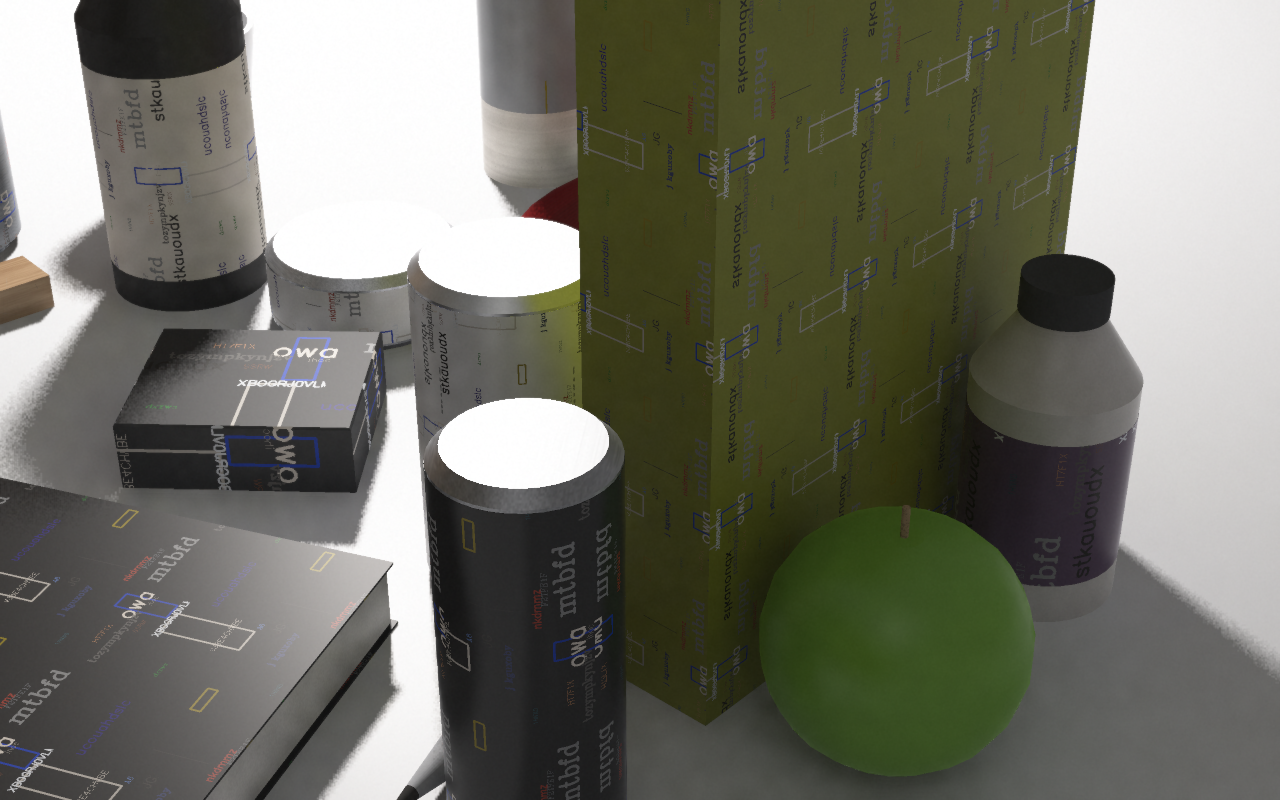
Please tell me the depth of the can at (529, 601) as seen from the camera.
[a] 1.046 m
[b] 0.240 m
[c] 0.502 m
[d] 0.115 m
[c] 0.502 m
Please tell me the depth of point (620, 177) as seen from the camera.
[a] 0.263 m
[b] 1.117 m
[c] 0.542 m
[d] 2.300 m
[c] 0.542 m
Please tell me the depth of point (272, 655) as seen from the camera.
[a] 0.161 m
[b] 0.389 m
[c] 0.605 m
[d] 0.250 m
[c] 0.605 m
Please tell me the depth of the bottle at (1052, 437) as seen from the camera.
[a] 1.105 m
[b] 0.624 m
[b] 0.624 m
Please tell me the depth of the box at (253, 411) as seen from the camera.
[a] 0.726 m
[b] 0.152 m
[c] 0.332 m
[a] 0.726 m
